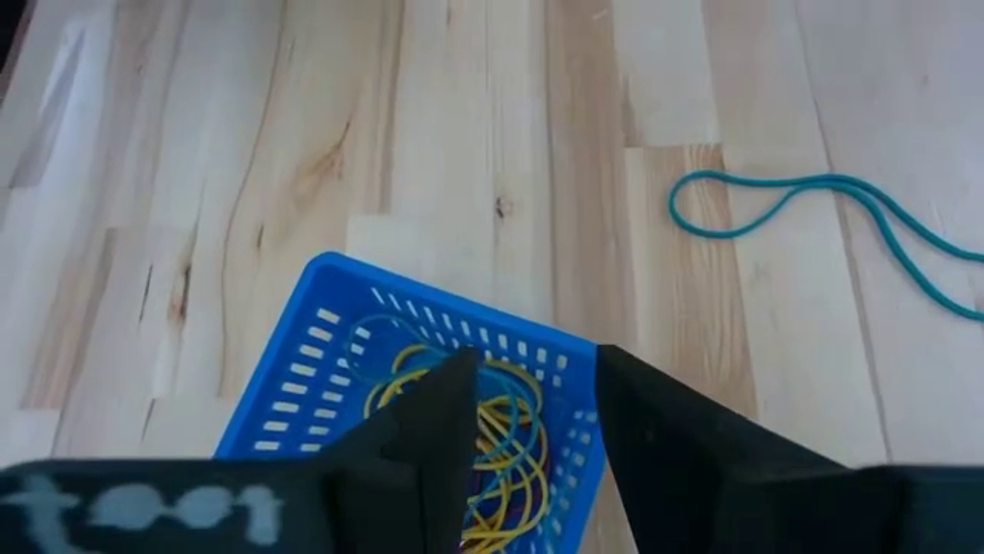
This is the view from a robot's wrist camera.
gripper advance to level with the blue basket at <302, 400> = 6.1 cm
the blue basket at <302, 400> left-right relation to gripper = left
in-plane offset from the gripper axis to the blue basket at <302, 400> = 8.2 cm to the left, then 4.9 cm down
